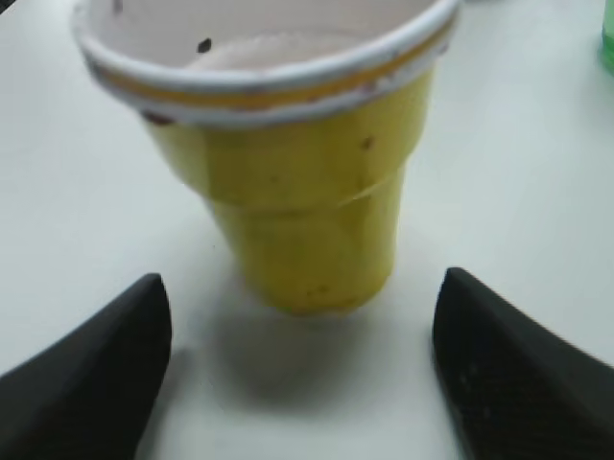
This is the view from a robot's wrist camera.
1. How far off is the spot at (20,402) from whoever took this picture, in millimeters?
Roughly 67 mm from the viewpoint.
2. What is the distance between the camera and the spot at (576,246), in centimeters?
That's 13.9 cm.
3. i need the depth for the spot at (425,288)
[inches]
Looks like 5.4 in.
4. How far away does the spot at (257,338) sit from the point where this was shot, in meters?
The camera is 0.133 m from the spot at (257,338).
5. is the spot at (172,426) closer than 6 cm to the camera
no
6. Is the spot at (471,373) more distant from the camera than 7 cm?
yes
